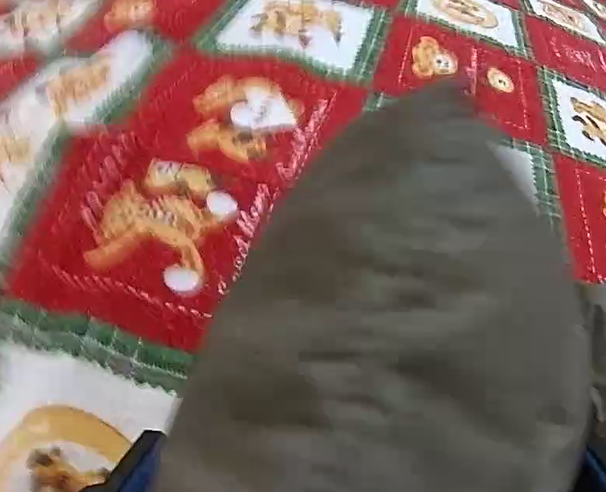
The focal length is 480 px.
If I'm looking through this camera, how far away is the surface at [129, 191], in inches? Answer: 5.9 inches
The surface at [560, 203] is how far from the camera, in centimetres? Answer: 16.9 centimetres
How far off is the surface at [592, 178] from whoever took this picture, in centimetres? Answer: 18.3 centimetres
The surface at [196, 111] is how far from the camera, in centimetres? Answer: 17.9 centimetres
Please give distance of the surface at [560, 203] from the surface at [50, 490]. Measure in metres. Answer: 0.194 metres
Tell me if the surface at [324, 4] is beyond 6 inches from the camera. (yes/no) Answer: Yes
